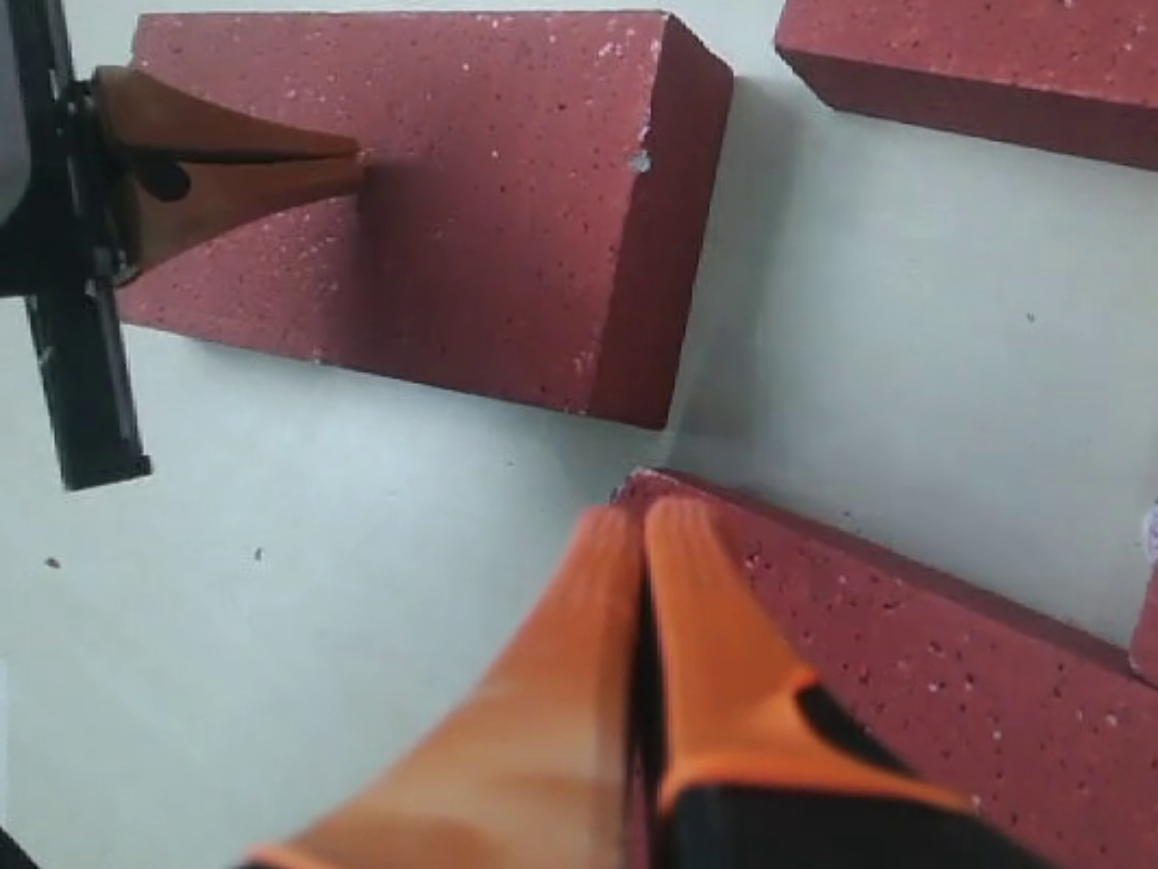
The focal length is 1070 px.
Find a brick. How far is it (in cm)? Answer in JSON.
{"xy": [514, 253], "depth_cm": 30.4}
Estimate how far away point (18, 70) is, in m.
0.24
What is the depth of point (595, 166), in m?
0.30
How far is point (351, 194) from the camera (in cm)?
33.6
